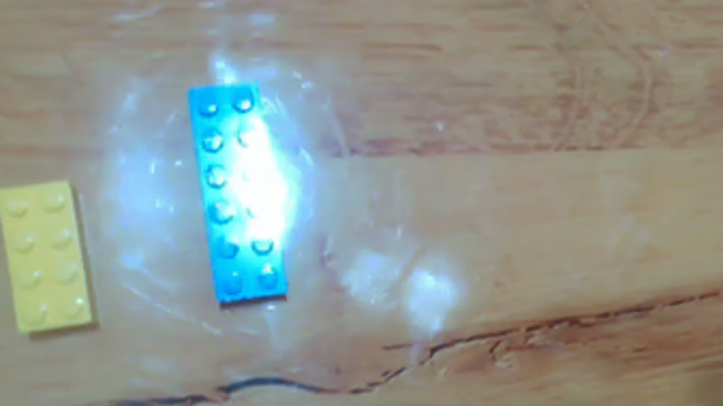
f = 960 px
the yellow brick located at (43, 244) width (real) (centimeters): 1.6
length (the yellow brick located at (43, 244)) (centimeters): 3.2
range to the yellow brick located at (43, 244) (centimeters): 21.5
